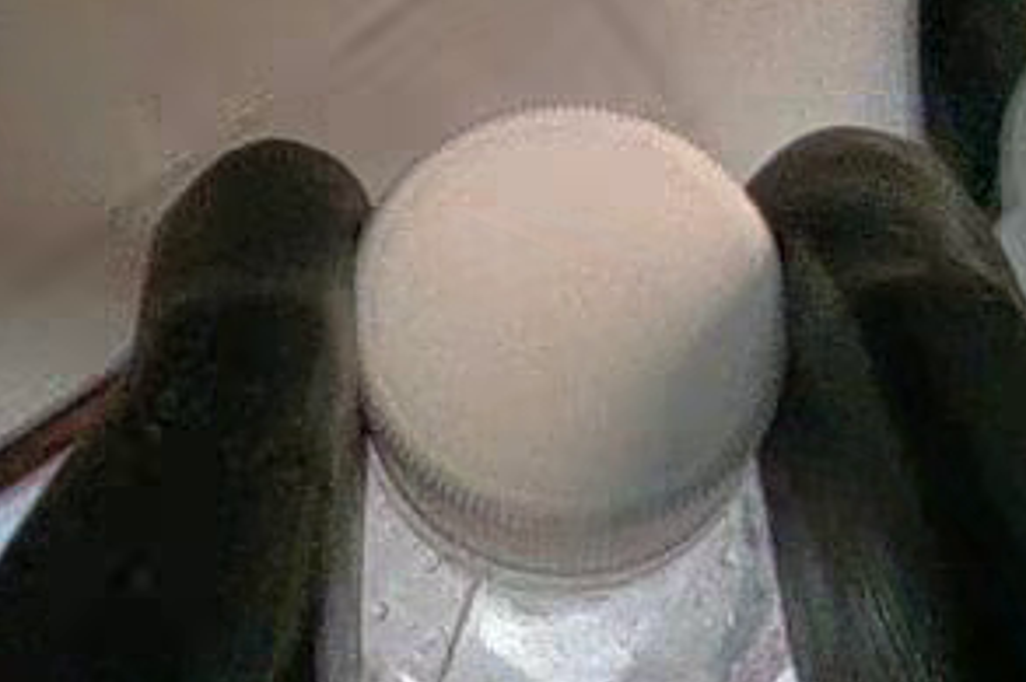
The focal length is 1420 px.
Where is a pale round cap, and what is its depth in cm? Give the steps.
Pixel: (569, 281)
Endpoints: (570, 110), (570, 571)
Apparent size = 571 − 110 = 461 px
Real size ≈ 2.9 cm
Distance from the camera = focal length × real size / apparent size = 1420 × 2.9 / 461 = 8.9 cm
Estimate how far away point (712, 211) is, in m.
0.087
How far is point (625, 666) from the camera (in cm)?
11.0
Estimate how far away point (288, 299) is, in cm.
7.9
